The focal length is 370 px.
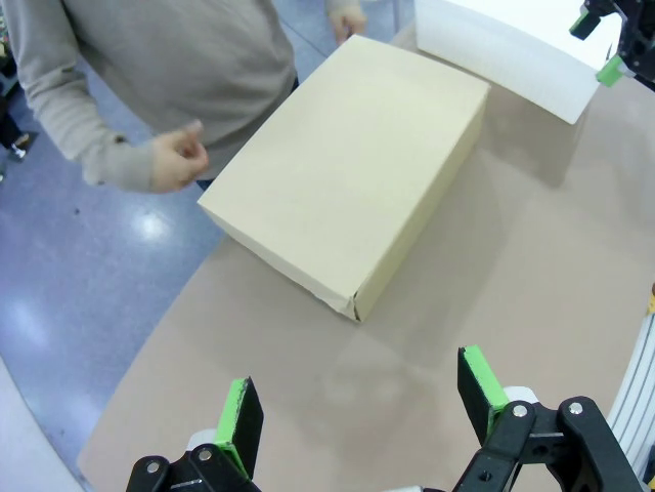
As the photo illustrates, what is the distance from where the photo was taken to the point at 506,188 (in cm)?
49.6

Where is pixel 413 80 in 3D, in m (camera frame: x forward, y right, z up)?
(0.432, 0.103, 0.241)

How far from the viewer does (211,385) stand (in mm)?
451

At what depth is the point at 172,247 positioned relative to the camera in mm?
1526

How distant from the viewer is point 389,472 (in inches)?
15.42

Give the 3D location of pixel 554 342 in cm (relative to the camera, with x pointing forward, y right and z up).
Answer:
(41.6, 28.5, -9.9)

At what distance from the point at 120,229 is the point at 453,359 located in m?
1.695

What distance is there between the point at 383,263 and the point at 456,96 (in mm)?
238

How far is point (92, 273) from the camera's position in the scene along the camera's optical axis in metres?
1.533

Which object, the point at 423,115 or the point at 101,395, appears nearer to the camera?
the point at 423,115

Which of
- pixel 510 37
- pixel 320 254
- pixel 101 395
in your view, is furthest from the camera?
pixel 101 395

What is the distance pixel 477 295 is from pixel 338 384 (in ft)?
0.685

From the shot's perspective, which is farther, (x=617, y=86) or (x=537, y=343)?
(x=617, y=86)

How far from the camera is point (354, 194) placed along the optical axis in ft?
1.256

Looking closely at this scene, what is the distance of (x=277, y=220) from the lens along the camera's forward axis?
382mm

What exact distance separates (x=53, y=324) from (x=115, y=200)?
716mm

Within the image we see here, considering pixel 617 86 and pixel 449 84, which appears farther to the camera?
pixel 617 86

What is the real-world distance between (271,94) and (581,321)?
1.945 ft

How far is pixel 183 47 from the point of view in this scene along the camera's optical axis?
418 millimetres

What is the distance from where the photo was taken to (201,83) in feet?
1.576

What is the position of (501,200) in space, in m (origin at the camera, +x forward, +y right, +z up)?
(0.490, 0.241, 0.095)

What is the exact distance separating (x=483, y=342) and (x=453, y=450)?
137 mm

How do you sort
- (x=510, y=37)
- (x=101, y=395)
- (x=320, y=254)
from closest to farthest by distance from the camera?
(x=320, y=254) → (x=510, y=37) → (x=101, y=395)
